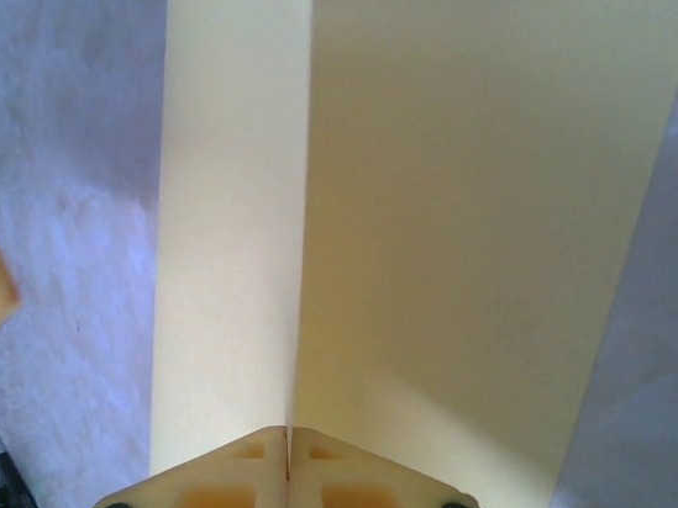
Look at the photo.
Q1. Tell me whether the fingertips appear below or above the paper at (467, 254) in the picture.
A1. below

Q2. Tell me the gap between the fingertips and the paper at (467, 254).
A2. approximately 5.2 centimeters

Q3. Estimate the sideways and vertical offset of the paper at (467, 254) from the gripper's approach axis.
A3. right 3.5 centimeters; up 3.4 centimeters

